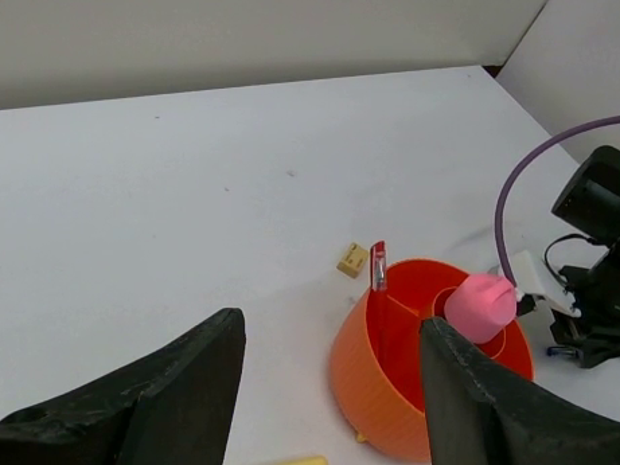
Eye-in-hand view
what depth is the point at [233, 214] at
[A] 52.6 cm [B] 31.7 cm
[A]
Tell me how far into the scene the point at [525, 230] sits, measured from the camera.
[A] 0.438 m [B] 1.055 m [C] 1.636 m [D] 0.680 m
[D]
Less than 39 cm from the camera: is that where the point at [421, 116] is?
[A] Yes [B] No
[B]
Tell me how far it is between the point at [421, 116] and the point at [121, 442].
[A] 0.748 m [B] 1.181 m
[A]
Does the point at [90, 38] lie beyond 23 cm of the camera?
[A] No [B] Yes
[B]
